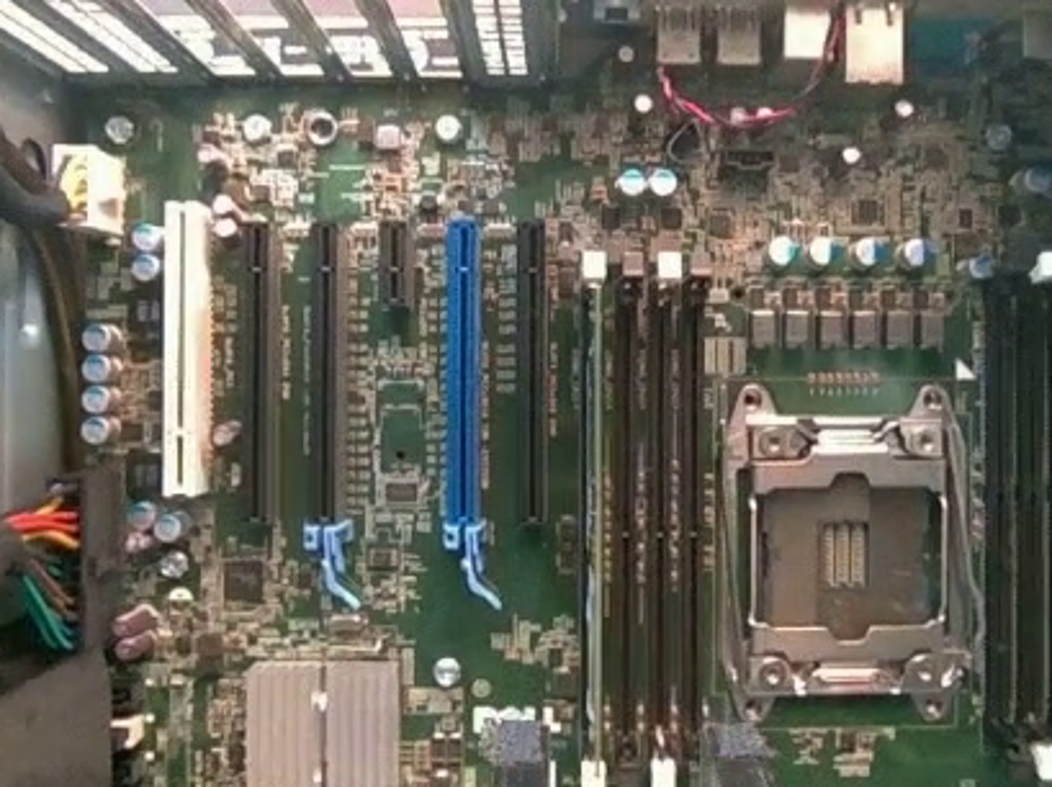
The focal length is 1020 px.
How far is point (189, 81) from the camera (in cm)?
30.6
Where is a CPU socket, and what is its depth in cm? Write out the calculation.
Location: (842, 531)
Edge pixels: (844, 417), (844, 695)
Span in pixels = 695 - 417 = 278 px
Real span ≈ 8.4 cm
Depth = focal length · real span / span in pixels = 1020 · 8.4 / 278 = 30.8 cm
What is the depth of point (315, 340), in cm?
30.1
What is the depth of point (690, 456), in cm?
30.9
